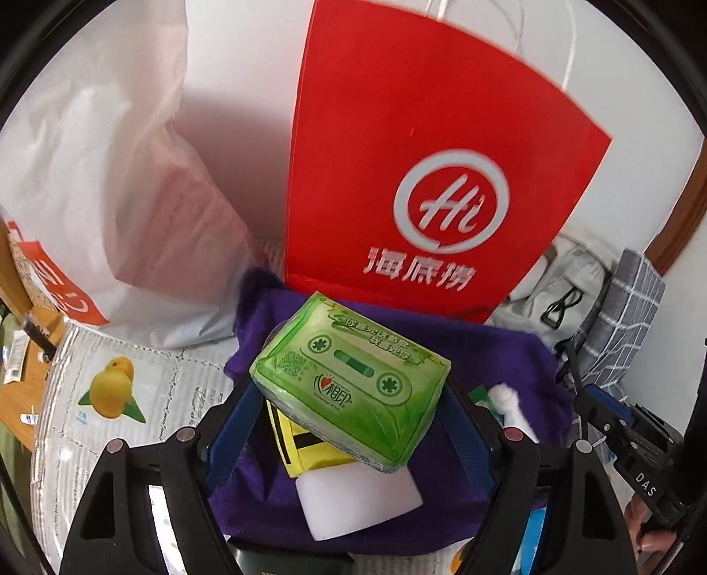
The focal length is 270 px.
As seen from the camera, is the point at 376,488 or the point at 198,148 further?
the point at 198,148

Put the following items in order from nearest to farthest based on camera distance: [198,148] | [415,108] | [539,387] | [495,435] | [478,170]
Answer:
[495,435] < [415,108] < [478,170] < [198,148] < [539,387]

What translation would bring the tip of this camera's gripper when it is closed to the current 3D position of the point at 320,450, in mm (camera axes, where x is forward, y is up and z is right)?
(50, -70, -21)

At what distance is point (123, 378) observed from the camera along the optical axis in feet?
0.608

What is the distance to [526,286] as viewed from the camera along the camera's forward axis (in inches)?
10.58

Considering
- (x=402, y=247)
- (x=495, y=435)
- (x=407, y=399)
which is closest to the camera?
(x=495, y=435)

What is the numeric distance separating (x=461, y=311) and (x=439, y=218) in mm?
120

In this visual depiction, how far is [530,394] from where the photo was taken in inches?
10.25

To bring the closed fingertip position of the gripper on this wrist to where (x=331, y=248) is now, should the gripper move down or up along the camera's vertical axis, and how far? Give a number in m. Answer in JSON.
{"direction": "up", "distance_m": 0.080}

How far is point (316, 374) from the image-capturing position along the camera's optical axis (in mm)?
102

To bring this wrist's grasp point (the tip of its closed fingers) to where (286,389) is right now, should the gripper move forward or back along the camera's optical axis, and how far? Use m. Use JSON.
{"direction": "back", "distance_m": 0.032}

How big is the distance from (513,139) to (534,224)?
7.9cm

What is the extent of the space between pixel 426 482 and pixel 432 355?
6.35 inches

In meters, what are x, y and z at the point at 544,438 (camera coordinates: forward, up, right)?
(0.223, -0.148, 0.221)

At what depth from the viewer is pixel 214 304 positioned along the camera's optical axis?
0.203 meters

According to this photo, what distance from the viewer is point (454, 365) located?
0.269 m

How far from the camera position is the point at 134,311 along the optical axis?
139 millimetres

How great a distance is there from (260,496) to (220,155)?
1.064ft

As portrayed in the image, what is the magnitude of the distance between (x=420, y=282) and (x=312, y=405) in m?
0.166

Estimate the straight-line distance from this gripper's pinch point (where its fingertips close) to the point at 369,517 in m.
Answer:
0.110

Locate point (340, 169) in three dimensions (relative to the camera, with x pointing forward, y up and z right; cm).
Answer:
(15.3, 8.6, -0.5)

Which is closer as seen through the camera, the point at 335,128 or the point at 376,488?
the point at 335,128

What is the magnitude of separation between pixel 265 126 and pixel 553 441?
1.499 ft

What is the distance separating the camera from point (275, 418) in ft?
0.622

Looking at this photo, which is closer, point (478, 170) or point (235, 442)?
point (235, 442)

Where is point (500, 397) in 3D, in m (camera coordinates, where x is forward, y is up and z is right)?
(0.248, -0.097, 0.162)

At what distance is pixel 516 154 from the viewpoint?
0.131m
